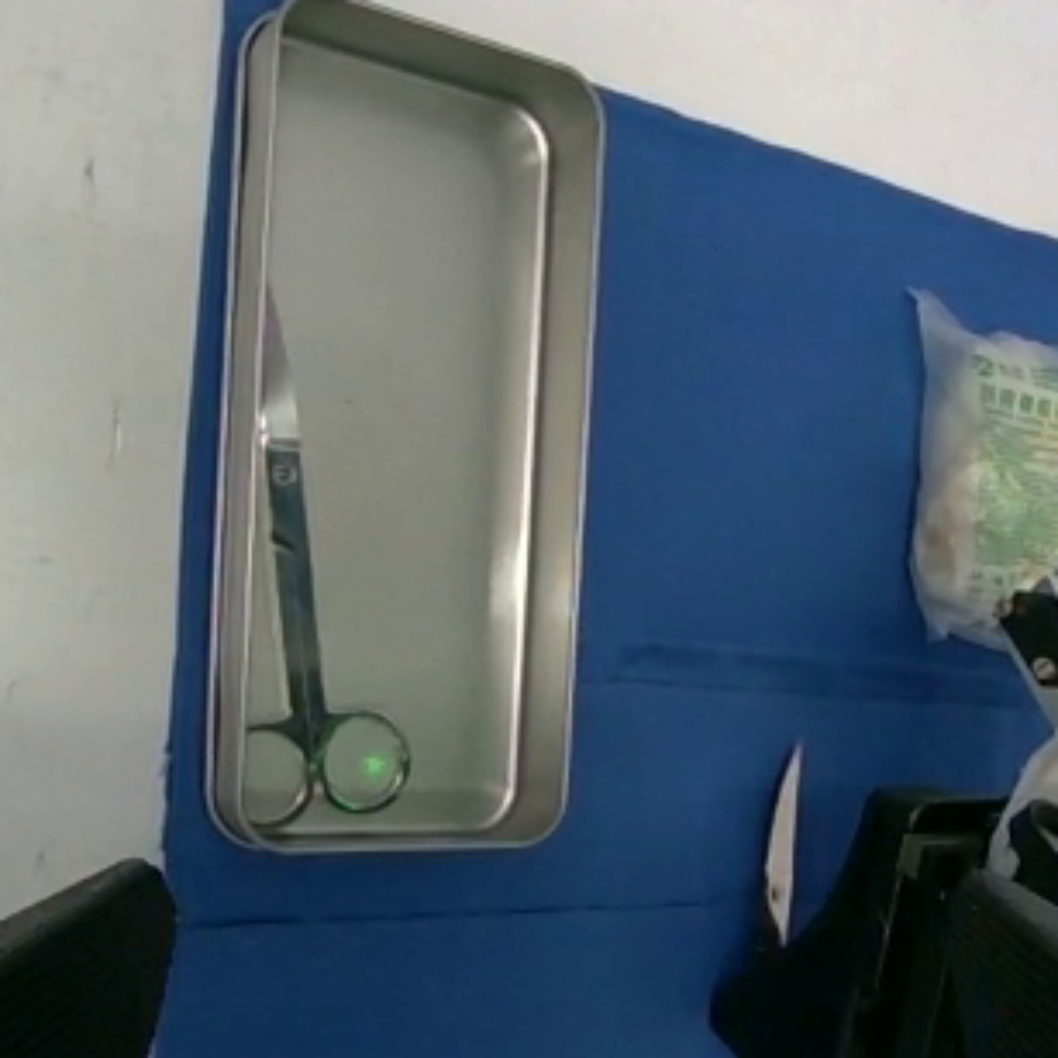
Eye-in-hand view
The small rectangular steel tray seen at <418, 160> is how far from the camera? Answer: 13.9 inches or so.
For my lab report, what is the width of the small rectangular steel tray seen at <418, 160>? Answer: Best guess: 3.8 inches.
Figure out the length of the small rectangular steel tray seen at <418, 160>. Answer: Somewhere around 8.3 inches.
